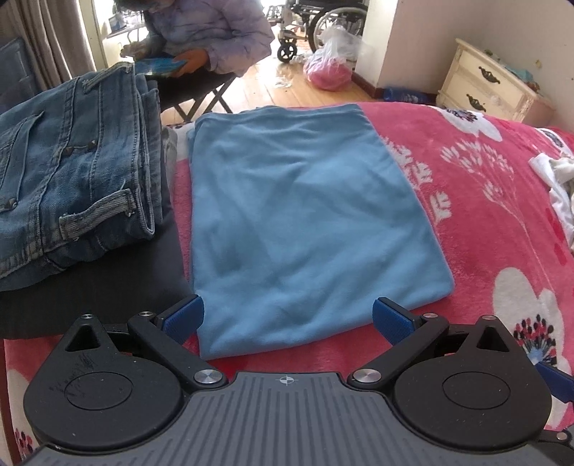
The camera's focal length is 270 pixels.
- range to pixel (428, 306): 9 inches.
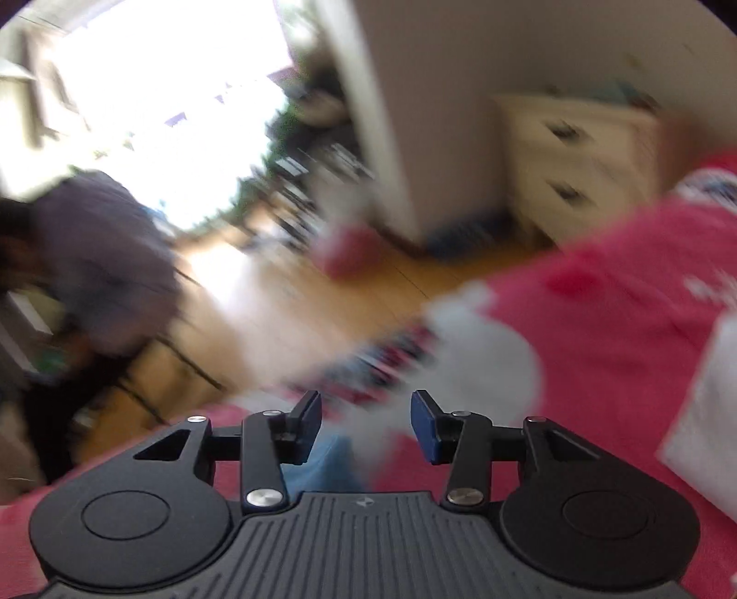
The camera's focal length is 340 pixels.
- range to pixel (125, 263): 24 inches.
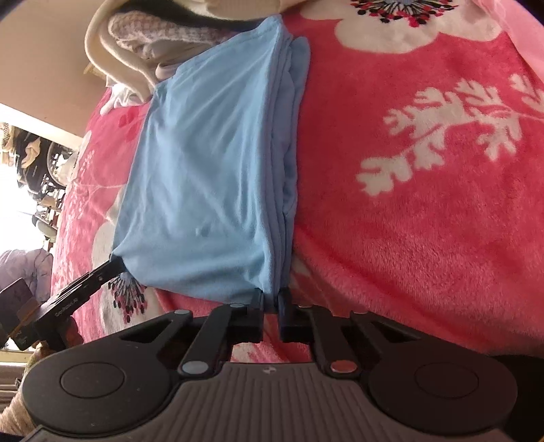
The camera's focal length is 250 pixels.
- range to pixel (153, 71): 12 inches.
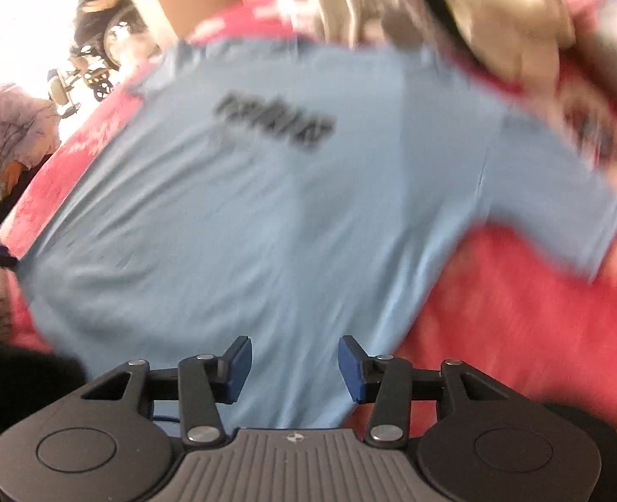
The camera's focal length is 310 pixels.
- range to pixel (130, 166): 15 inches.
